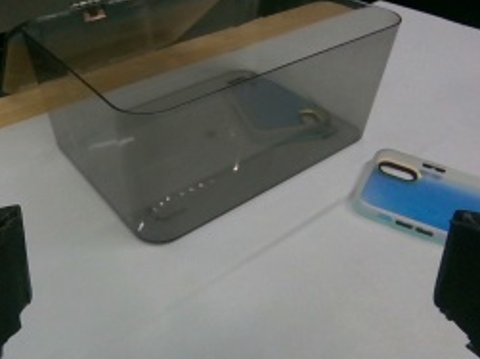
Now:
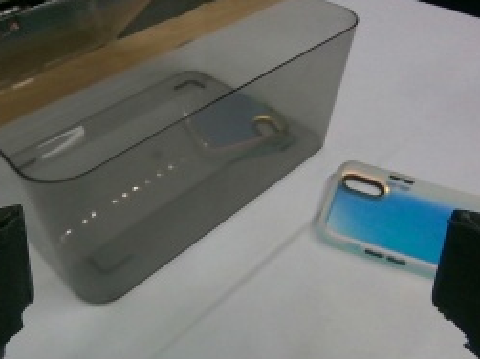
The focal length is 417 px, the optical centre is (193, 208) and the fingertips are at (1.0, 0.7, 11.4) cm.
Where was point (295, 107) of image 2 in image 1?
[337, 104]
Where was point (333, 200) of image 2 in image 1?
[369, 180]
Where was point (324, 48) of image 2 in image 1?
[366, 42]
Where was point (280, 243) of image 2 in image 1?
[317, 211]
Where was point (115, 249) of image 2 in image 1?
[171, 202]
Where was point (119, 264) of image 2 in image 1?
[174, 214]
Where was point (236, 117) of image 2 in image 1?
[282, 107]
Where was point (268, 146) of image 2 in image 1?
[311, 134]
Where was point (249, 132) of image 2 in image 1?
[294, 121]
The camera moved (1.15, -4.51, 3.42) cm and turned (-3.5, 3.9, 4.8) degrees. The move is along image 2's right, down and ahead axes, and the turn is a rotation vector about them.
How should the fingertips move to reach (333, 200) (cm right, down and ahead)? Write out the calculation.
Same point in image 1: (369, 180)
Lens distortion: small
With the camera's turn undone = (369, 180) rotated by (3.5, -3.9, -4.8) degrees = (334, 142)
Disparity in y = 142 − 200 = -58 px
Pixels from centre = 142 − 208 = -66 px
Depth = (focal length × move down − pixels from centre × move ahead) ÷ disparity = (417 × (-4.51) − (-66) × 3.42) ÷ (-58) = (-1880.67 − (-225.72)) ÷ (-58) = -1654.95 ÷ (-58) = 28.5 cm
Right of the camera = (x − centre x) × depth ÷ focal length = (333 − 193) × 28.5 ÷ 417 = 9.6 cm
Down from the camera = (y − centre y) × depth ÷ focal length = (200 − 208) × 28.5 ÷ 417 = -0.5 cm
Offset = (right, down, depth) − fingertips = (9.6, -0.5, 28.5) − (1.0, 0.7, 11.4) = (8.6, -1.2, 17.1) cm
Between the fingers? no
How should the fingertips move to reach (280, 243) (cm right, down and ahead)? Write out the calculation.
Same point in image 1: (317, 211)
Lens distortion: small
With the camera's turn undone = (317, 211) rotated by (3.5, -3.9, -4.8) degrees = (286, 177)
Disparity in y = 177 − 243 = -66 px
Pixels from centre = 177 − 208 = -31 px
Depth = (focal length × move down − pixels from centre × move ahead) ÷ disparity = (417 × (-4.51) − (-31) × 3.42) ÷ (-66) = (-1880.67 − (-106.02)) ÷ (-66) = -1774.65 ÷ (-66) = 26.9 cm
Right of the camera = (x − centre x) × depth ÷ focal length = (280 − 193) × 26.9 ÷ 417 = 5.6 cm
Down from the camera = (y − centre y) × depth ÷ focal length = (243 − 208) × 26.9 ÷ 417 = 2.3 cm
Offset = (right, down, depth) − fingertips = (5.6, 2.3, 26.9) − (1.0, 0.7, 11.4) = (4.6, 1.6, 15.5) cm
Between the fingers? no
